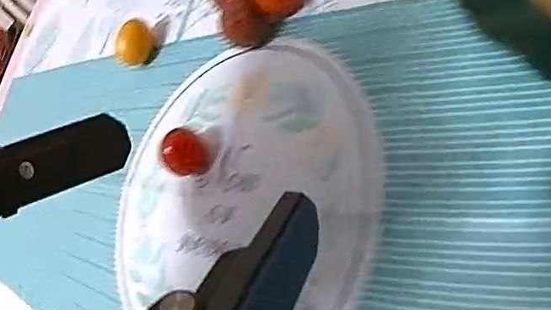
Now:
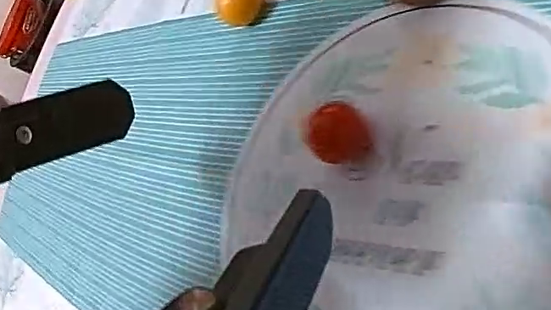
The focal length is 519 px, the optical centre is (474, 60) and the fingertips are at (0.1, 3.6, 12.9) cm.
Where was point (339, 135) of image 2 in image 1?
[189, 154]
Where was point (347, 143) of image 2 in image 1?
[195, 161]
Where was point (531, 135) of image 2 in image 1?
[306, 153]
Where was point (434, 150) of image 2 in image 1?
[245, 166]
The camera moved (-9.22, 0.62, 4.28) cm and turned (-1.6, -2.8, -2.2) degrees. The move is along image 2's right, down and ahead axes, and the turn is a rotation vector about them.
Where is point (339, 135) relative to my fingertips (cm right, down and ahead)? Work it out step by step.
Same point in image 1: (189, 154)
Lens distortion: too large to triangulate
Estimated depth ≈ 21.1 cm
Right of the camera ≈ -5.7 cm
Down from the camera ≈ 3.1 cm
Offset = (right, down, depth) - fingertips = (-5.7, 3.1, 21.1) - (0.1, 3.6, 12.9) = (-5.8, -0.5, 8.2) cm
Between the fingers? no
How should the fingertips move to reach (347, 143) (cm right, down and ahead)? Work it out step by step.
Same point in image 1: (195, 161)
Lens distortion: too large to triangulate
Estimated depth ≈ 21.2 cm
Right of the camera ≈ -5.3 cm
Down from the camera ≈ 3.5 cm
Offset = (right, down, depth) - fingertips = (-5.3, 3.5, 21.2) - (0.1, 3.6, 12.9) = (-5.4, -0.1, 8.3) cm
Between the fingers? no
